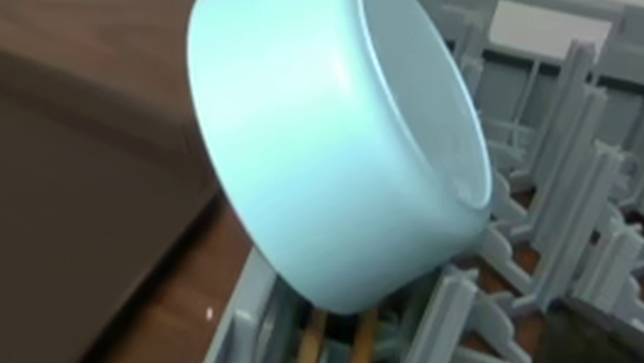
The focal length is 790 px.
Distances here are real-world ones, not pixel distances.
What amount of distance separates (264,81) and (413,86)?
1.88 inches

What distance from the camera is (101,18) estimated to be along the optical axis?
22.19 inches

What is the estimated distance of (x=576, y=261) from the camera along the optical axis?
0.369 metres

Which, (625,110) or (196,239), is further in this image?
(625,110)

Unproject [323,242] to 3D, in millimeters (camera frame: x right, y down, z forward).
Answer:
(-1, 16, 226)

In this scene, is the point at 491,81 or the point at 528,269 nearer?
the point at 528,269

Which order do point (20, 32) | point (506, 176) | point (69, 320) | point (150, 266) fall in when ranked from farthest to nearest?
point (20, 32)
point (506, 176)
point (150, 266)
point (69, 320)

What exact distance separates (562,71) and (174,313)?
25.6cm

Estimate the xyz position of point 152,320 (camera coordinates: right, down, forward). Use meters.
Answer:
(-0.072, 0.059, 0.337)

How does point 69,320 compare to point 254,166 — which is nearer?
point 254,166

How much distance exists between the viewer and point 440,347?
0.271 m

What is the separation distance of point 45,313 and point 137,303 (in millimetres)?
41

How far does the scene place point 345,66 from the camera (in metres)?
0.219

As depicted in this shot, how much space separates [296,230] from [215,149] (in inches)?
1.21

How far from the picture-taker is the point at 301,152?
0.218 meters

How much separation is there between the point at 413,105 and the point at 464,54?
263 millimetres

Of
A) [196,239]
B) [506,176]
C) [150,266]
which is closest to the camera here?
[150,266]

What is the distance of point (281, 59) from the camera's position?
0.725 feet

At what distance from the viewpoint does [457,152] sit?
0.830 feet

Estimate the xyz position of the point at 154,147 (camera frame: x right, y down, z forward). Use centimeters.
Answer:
(-9.3, -1.8, 43.7)

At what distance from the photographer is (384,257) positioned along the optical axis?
23.4 centimetres

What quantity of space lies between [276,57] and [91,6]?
1.318 feet

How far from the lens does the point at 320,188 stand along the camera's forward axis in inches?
8.64
